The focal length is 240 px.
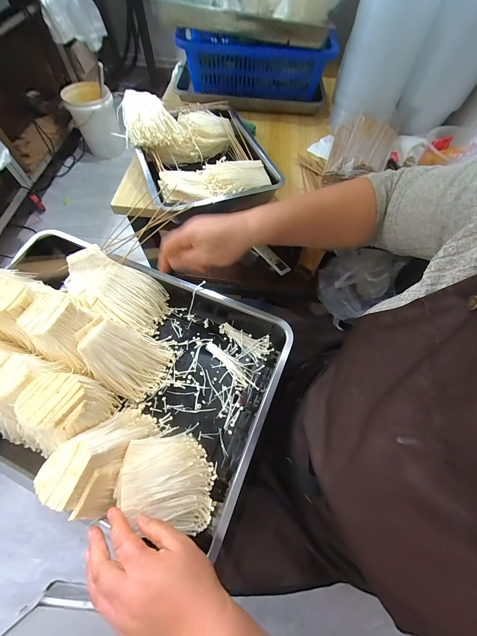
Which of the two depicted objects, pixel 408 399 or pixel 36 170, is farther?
pixel 36 170

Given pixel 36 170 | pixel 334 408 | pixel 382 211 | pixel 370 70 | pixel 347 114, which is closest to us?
pixel 334 408

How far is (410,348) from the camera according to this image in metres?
0.230

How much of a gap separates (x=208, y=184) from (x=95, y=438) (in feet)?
1.722

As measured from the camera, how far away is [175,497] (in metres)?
0.340

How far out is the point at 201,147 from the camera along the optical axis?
63.1 cm

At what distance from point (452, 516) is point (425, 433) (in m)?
0.049

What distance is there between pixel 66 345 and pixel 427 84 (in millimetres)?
1134

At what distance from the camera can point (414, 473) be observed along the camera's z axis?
0.584 ft

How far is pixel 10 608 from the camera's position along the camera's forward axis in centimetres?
73.5

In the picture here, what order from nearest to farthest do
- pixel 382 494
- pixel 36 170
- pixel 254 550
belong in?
pixel 382 494 → pixel 254 550 → pixel 36 170

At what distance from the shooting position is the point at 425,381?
0.197 m

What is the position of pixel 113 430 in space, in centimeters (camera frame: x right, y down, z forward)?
(-18.2, 16.2, 34.5)

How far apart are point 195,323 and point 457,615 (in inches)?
18.11

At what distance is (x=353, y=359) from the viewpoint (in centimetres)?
29.7

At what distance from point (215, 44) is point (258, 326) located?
0.771m

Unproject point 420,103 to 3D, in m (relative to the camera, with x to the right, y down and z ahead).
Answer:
(0.544, -0.641, 0.714)

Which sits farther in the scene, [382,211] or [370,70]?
[370,70]

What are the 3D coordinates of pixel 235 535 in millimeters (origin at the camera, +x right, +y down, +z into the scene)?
(-5, 354, 389)

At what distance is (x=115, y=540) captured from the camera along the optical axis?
0.262m

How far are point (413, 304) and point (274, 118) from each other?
815 millimetres

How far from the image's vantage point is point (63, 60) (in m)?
1.537

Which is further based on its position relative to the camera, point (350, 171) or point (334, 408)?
point (350, 171)
